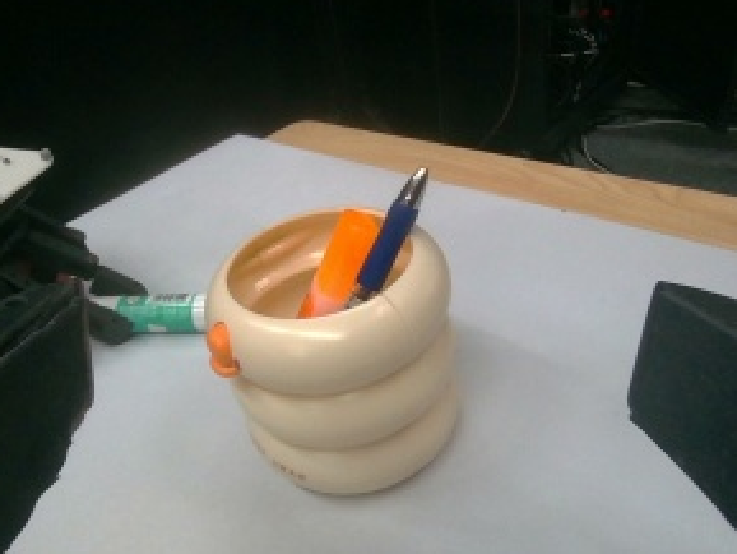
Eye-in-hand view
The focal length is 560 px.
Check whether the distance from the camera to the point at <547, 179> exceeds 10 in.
Yes
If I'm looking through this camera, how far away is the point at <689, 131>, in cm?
179.2 cm
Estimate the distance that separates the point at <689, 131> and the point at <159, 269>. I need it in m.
1.825 m
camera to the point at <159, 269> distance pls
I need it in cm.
42.9 cm
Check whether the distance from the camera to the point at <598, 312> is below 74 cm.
Yes
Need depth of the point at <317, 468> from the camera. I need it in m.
0.231 m
